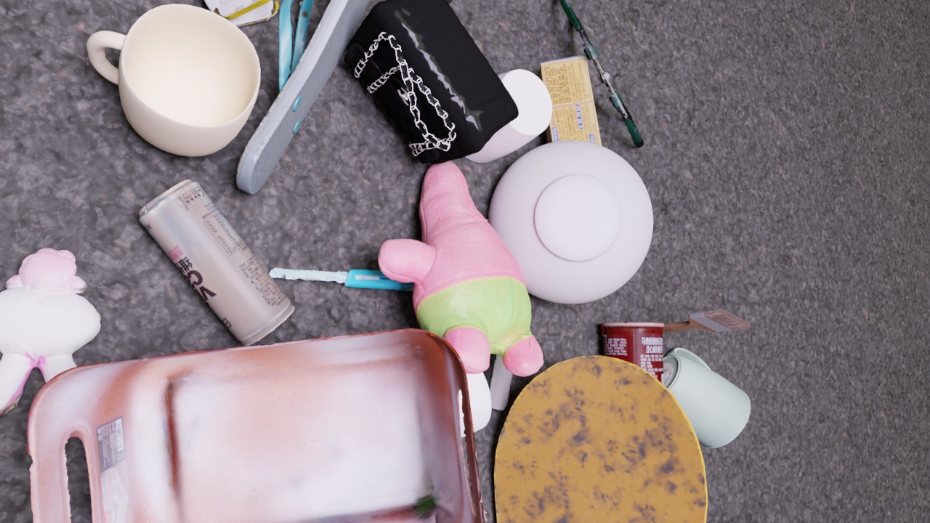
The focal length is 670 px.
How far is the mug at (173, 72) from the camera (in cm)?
51.8
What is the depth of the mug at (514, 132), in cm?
70.4
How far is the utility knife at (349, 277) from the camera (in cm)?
63.0
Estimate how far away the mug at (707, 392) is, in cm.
82.4
